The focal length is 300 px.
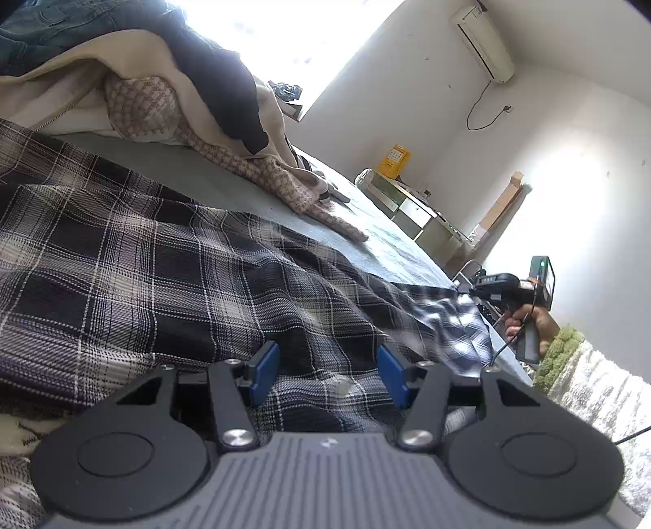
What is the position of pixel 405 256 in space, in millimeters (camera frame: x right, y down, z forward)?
(185, -51, 712)

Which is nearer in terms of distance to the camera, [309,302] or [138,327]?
[138,327]

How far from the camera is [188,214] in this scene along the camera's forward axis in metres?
0.214

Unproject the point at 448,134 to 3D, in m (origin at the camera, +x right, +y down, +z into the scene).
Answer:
(1.115, -1.320, 2.406)

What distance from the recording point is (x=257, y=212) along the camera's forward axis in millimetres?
337

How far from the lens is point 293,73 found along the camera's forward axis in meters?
2.194

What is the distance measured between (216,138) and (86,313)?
1.220ft

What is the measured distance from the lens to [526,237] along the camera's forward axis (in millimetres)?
1742

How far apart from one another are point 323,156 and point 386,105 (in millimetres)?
663

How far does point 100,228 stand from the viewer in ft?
0.437

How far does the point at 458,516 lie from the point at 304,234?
35.3 centimetres

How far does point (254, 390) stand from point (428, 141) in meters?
2.754

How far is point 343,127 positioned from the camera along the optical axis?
209.2 centimetres

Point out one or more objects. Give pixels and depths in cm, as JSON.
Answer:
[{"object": "grey bed", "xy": [228, 187], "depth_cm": 34.5}, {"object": "dark plaid shirt", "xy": [171, 261], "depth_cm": 16.0}]

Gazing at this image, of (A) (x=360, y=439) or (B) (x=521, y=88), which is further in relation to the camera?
(B) (x=521, y=88)

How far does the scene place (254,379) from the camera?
99mm

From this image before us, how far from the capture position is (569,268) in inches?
57.44

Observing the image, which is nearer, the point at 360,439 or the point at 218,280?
the point at 360,439
